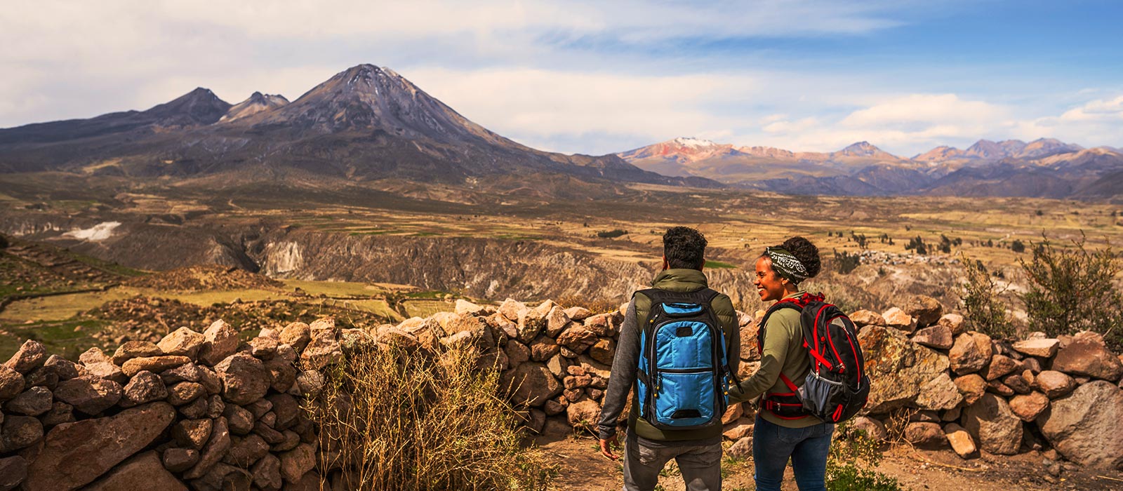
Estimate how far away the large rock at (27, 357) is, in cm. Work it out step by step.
Opposite edges: (41, 343), (15, 371)
Physical size ≈ 23.2 cm
Apparent size = √((41 − 15)² + (371 − 343)²) = 38 px
Focal length ≈ 610 px
Distance from the camera = focal length × physical size / apparent size = 610 × 23.2 / 38 = 372.4 cm
